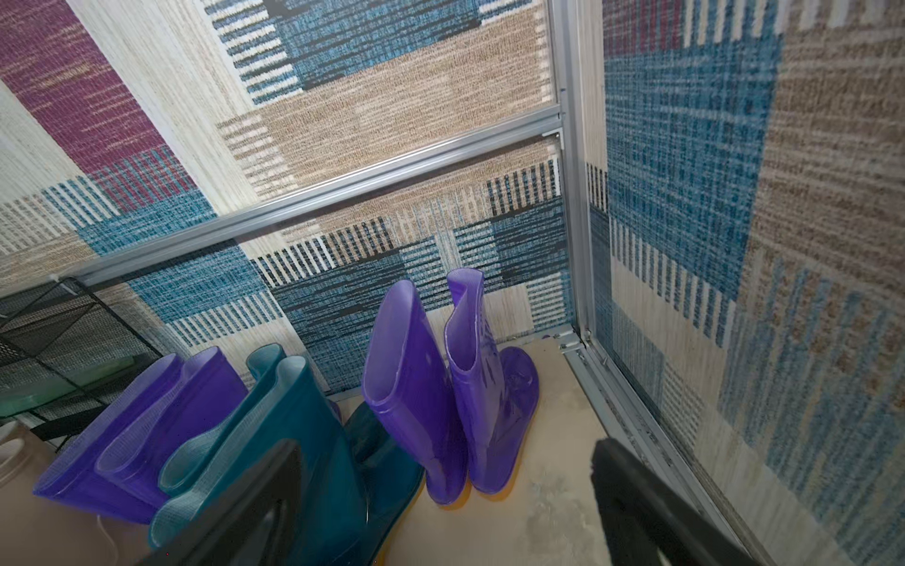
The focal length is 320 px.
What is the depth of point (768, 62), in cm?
20.2
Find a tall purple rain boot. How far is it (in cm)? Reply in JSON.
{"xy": [407, 387], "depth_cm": 29.6}
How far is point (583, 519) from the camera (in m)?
0.39
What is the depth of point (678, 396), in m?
0.42
